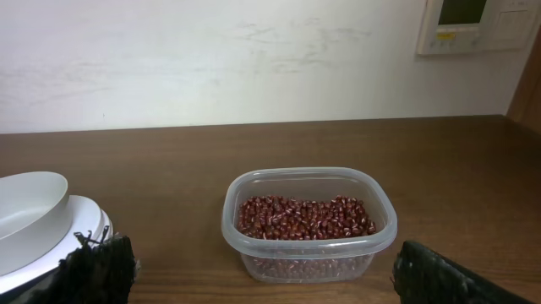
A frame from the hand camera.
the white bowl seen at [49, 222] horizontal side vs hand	left
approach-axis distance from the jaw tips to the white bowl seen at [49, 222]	131mm
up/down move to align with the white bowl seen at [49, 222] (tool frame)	down: 96mm
